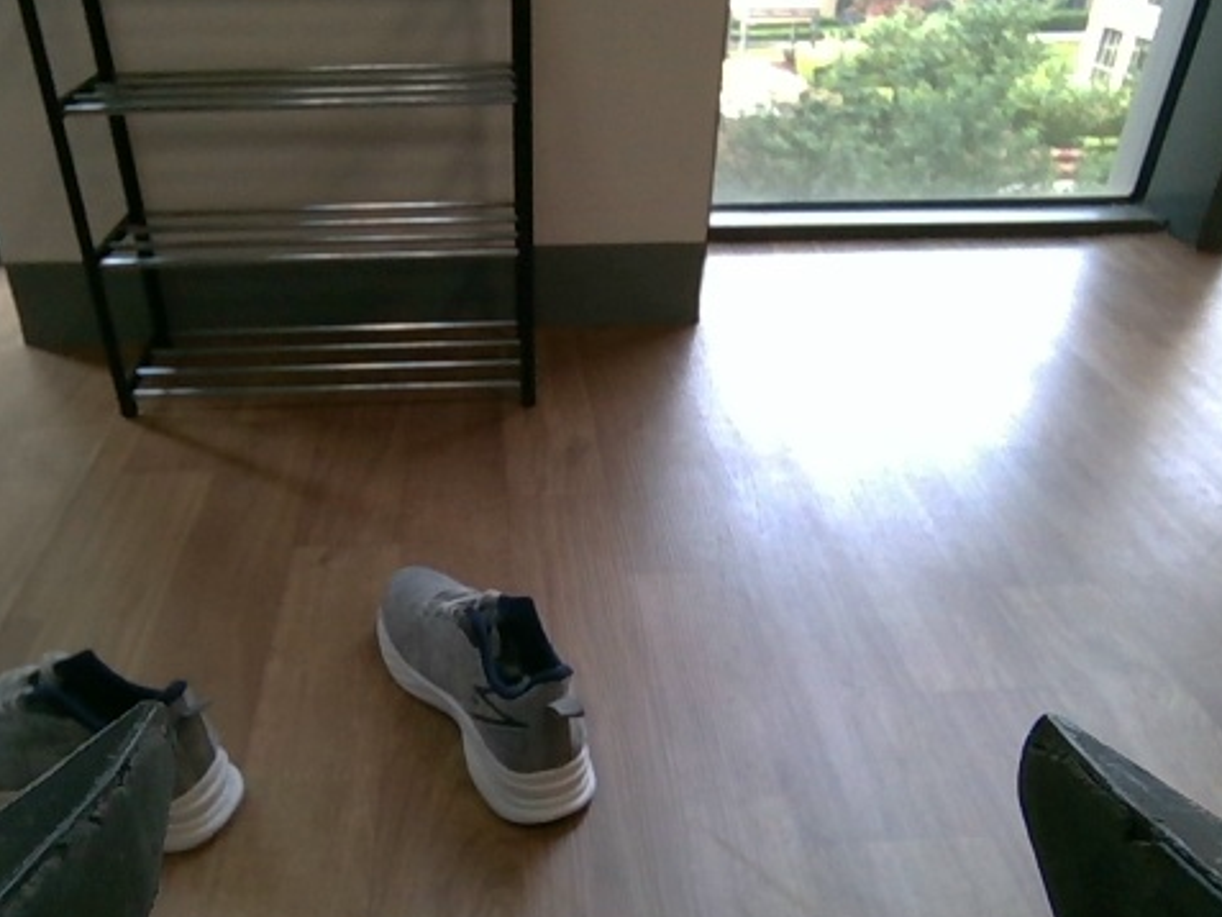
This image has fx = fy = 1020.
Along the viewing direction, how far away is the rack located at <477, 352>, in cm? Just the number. 133.5
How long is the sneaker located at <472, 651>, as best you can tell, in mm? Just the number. 224
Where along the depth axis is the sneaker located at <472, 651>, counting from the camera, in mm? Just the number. 701
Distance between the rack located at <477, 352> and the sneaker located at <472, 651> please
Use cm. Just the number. 70.3
